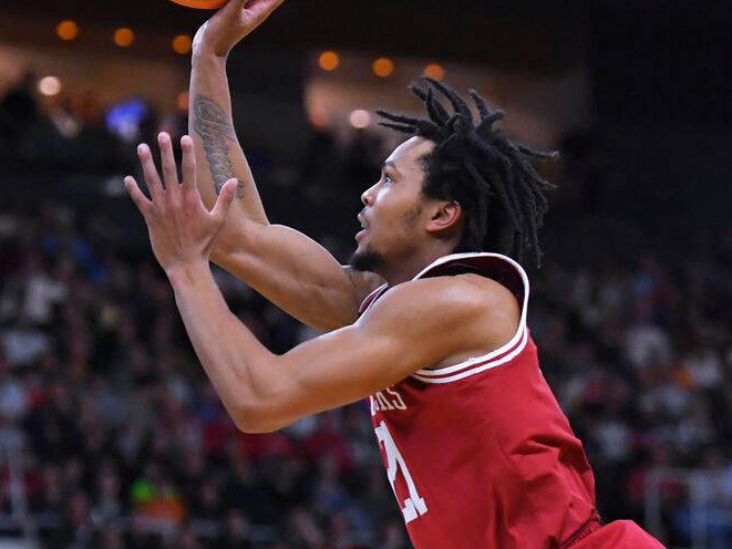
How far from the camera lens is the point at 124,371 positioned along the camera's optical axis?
18026 mm

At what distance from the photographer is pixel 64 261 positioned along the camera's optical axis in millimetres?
19215

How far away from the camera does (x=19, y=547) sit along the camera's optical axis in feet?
51.0

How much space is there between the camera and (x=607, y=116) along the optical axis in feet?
87.3

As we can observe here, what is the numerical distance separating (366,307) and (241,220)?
2.26ft

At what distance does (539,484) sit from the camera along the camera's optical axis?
488 centimetres

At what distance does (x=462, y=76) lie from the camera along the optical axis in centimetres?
2684

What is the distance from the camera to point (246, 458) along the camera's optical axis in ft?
56.5

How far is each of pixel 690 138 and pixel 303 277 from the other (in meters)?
21.8

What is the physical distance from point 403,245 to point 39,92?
20.0 meters

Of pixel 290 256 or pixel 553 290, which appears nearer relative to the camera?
pixel 290 256

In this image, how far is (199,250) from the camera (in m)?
5.00

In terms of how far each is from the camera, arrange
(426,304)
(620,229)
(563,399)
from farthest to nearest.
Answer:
(620,229) → (563,399) → (426,304)

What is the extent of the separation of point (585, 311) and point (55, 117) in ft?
20.0

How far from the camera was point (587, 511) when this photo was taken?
4.96m

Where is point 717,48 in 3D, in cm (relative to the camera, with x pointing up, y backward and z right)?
(284, -2752, 440)

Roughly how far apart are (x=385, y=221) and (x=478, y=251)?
234 mm

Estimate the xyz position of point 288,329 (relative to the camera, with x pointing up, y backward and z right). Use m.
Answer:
(-0.48, -19.13, -0.68)

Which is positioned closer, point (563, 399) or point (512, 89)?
point (563, 399)

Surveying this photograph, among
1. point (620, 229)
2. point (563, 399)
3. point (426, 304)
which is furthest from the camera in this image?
point (620, 229)

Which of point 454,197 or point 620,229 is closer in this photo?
point 454,197

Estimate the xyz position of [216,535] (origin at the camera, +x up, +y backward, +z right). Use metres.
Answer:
(-1.89, -15.81, -1.08)

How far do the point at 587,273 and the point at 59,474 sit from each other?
8386 millimetres
